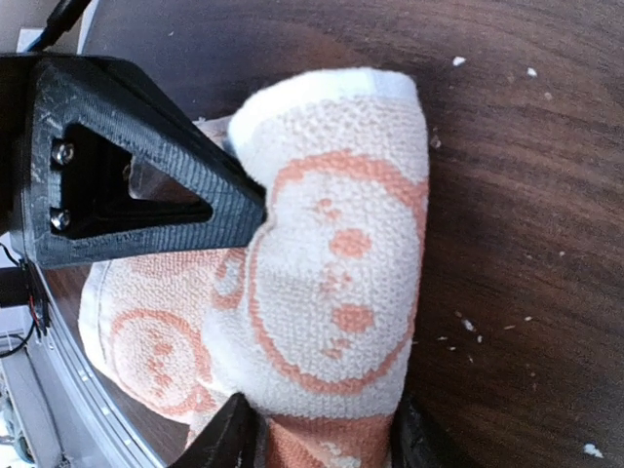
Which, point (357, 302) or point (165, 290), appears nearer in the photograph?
point (357, 302)

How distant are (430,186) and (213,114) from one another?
0.326 ft

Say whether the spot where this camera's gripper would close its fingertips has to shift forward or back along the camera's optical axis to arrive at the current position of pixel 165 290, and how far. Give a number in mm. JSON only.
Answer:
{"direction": "forward", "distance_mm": 22}

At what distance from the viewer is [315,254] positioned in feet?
0.230

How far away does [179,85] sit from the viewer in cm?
15.1

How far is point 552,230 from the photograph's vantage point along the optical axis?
7.0 centimetres

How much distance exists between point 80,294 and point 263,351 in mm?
275

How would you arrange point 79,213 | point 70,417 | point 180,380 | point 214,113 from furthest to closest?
point 70,417
point 214,113
point 180,380
point 79,213

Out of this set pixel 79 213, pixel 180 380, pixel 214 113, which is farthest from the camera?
pixel 214 113

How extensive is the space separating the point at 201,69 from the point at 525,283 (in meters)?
0.159

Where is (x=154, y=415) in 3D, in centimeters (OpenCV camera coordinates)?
(-11.1, 12.5, 18.3)

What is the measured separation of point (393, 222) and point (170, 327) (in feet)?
0.305

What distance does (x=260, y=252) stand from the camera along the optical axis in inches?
3.10

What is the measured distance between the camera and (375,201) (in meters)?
0.067

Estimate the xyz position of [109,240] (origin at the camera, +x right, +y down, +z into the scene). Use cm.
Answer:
(-6.2, 0.2, 8.6)

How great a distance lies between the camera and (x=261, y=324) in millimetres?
73

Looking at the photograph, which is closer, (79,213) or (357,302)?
(357,302)

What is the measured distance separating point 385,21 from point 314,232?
0.076m

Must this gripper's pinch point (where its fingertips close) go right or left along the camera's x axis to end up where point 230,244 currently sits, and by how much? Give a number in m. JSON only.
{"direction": "left", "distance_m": 0.027}

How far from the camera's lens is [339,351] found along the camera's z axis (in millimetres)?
67

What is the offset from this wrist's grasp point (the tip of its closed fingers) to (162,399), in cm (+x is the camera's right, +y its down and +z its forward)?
(-6.5, 1.4, 2.2)

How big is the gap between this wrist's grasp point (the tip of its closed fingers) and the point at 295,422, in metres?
0.026

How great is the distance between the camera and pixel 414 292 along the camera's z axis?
0.071 m

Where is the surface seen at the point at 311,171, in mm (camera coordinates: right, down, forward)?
(-1, -13, 72)

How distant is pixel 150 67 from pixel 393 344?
0.202m

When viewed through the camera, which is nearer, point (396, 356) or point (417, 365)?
point (396, 356)

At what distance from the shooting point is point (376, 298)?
67mm
